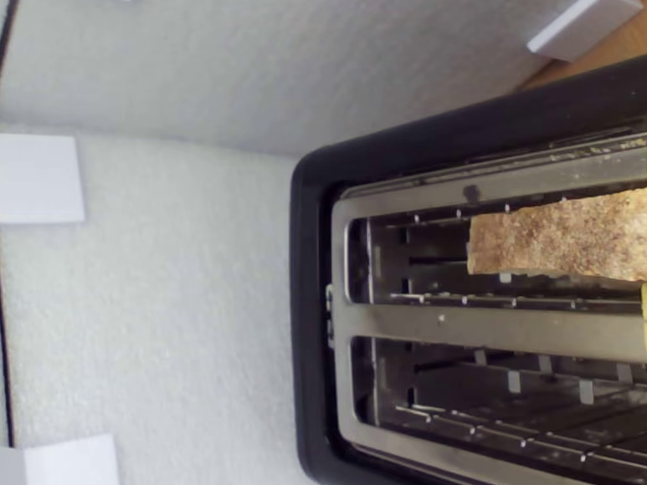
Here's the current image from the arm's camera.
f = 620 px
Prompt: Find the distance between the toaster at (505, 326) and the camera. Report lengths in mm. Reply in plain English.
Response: In this image, the depth of the toaster at (505, 326) is roughly 291 mm.

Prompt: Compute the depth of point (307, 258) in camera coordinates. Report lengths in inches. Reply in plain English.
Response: In camera coordinates, point (307, 258) has a depth of 15.4 in.

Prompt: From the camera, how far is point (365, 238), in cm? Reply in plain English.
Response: The camera is separated from point (365, 238) by 37.8 cm.

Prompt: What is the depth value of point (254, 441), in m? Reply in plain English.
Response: From the viewpoint of this photo, point (254, 441) is 0.448 m away.

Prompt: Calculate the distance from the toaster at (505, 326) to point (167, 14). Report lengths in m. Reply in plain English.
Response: From the toaster at (505, 326) to point (167, 14) it is 0.266 m.

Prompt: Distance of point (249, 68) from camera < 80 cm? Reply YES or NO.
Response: YES.

